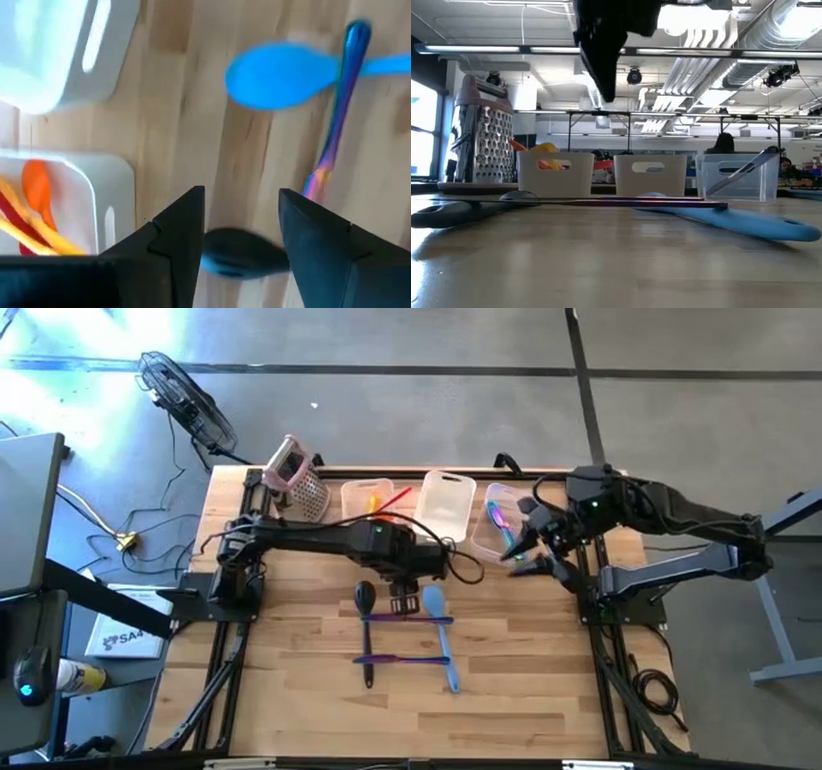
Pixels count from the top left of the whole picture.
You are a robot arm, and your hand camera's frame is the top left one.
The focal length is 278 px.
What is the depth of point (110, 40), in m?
0.23
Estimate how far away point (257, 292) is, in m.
0.28
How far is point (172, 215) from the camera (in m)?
0.08
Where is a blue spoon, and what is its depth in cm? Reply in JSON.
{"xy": [282, 75], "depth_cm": 23.9}
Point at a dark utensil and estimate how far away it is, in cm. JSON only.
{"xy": [240, 253], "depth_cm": 26.4}
